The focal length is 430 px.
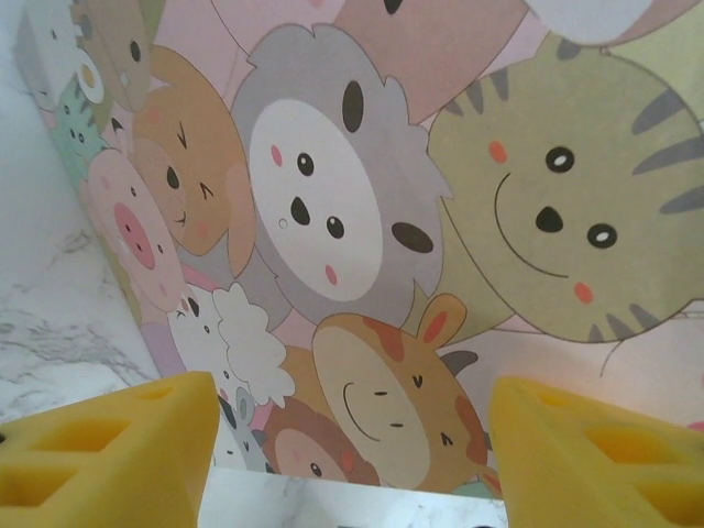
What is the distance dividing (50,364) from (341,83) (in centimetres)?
16.3

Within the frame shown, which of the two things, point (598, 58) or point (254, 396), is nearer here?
point (598, 58)

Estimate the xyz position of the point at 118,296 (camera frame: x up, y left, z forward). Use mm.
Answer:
(-16, 107, 197)

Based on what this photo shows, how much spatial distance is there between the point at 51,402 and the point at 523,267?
7.20 inches

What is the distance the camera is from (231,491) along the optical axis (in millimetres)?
210

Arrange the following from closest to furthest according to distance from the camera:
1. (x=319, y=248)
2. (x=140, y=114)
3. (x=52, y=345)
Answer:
(x=319, y=248) → (x=140, y=114) → (x=52, y=345)

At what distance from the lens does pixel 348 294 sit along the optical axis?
11.6cm

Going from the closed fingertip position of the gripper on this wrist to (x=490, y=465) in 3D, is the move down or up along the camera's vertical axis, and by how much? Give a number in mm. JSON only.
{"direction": "down", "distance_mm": 21}

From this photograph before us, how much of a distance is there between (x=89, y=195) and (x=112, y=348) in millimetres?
68

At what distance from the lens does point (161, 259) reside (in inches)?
6.77

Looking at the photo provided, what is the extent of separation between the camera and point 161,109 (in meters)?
0.14

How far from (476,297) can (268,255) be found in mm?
65

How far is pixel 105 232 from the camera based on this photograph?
189 mm

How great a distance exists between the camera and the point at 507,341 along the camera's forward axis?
0.09 m

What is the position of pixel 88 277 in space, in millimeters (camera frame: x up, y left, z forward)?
(-7, 117, 190)

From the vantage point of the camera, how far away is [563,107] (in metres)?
0.07

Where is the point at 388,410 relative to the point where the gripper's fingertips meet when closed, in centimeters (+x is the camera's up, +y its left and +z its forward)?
(-1.3, -1.0, 2.7)

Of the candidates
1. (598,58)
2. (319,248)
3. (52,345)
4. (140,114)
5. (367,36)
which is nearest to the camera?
(598,58)

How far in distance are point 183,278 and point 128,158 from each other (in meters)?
0.05

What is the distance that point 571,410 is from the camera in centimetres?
7.4

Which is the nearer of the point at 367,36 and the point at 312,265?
the point at 367,36

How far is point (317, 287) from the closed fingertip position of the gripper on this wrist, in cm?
3.7

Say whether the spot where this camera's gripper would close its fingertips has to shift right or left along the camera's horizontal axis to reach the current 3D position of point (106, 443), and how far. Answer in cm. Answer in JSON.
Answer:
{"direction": "left", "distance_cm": 4.2}

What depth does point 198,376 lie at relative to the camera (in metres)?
0.09

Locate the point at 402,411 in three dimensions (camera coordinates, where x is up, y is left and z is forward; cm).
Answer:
(-4.2, -1.4, 11.9)

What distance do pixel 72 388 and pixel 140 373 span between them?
2.7cm
